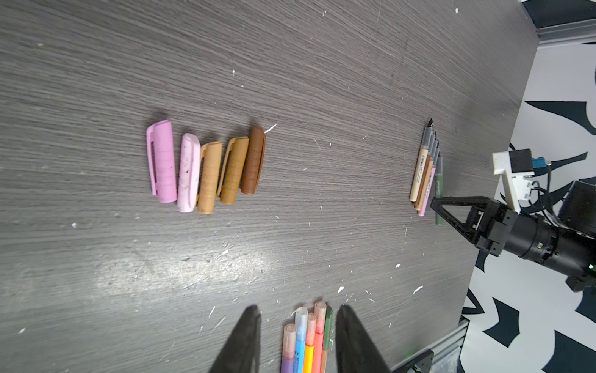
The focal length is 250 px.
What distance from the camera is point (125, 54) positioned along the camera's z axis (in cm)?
16.7

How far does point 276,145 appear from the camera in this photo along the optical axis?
0.253m

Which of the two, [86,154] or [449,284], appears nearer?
[86,154]

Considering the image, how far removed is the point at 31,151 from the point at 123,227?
0.070m

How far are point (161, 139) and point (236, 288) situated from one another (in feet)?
0.516

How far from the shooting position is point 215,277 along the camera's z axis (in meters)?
0.246

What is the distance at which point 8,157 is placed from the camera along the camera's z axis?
0.147 m

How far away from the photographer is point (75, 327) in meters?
0.188

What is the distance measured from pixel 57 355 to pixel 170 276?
0.085 metres

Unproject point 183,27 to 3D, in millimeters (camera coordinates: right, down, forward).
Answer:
(-85, -111, 184)

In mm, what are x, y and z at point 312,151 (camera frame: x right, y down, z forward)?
(16, -37, 280)

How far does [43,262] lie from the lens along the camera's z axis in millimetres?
168

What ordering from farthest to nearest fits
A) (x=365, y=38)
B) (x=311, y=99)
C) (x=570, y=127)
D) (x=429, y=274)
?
(x=570, y=127) > (x=429, y=274) > (x=365, y=38) > (x=311, y=99)

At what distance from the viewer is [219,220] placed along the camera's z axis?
0.235 m

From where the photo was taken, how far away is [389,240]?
0.412m

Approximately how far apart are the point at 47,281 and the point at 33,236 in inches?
1.27

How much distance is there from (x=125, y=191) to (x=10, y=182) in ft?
0.192

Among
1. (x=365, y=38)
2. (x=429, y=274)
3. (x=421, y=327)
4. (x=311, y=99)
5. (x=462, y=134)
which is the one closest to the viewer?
(x=311, y=99)

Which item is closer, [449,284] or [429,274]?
[429,274]

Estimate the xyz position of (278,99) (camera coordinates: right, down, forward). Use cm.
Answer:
(-1.9, -7.8, 24.3)

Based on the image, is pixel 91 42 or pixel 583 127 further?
pixel 583 127

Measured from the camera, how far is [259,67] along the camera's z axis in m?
0.224

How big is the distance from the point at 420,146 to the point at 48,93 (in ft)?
1.409
